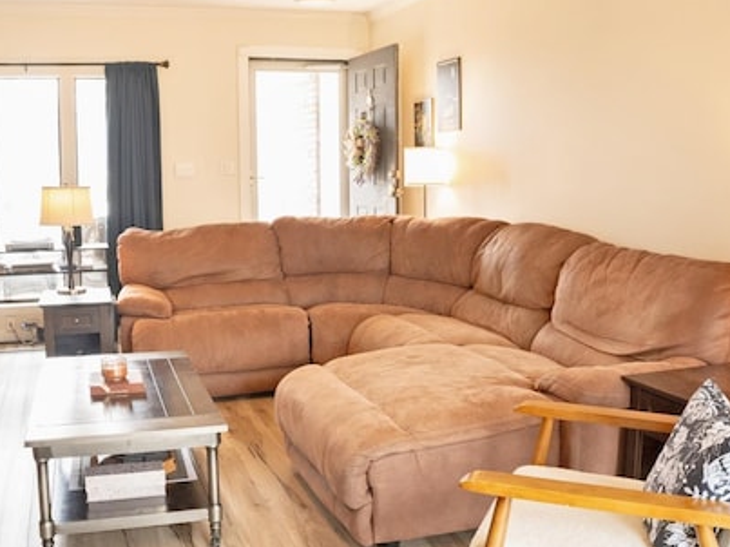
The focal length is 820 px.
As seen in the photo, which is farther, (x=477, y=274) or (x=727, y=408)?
(x=477, y=274)

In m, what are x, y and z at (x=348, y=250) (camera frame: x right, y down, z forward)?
(-0.11, -0.15, 5.28)

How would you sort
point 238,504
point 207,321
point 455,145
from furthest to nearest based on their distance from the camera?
point 455,145 → point 207,321 → point 238,504

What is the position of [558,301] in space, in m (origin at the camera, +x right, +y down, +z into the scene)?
(0.87, 0.13, 3.80)

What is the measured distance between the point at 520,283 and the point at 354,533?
1796 mm

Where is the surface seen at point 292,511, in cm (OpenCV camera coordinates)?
(-27, 89, 309)

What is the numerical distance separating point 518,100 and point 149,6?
3015 mm

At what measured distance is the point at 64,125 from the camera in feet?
19.9

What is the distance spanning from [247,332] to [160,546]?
5.99ft

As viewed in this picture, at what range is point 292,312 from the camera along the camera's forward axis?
15.4 feet

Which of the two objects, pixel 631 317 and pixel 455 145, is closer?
pixel 631 317

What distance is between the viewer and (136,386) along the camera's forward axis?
304 cm

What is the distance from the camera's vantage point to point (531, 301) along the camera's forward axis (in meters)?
4.01

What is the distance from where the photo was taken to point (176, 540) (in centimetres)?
283

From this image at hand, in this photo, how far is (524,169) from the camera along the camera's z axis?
4.70 metres

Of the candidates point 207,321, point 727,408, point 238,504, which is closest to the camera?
point 727,408

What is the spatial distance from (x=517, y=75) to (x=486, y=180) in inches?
27.3

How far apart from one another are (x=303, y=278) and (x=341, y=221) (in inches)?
18.9

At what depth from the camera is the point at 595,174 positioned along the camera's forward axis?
4113 millimetres

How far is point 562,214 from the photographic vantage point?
14.4 feet

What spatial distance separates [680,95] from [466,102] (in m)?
1.91

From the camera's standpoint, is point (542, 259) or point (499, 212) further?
point (499, 212)

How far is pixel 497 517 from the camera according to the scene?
184cm
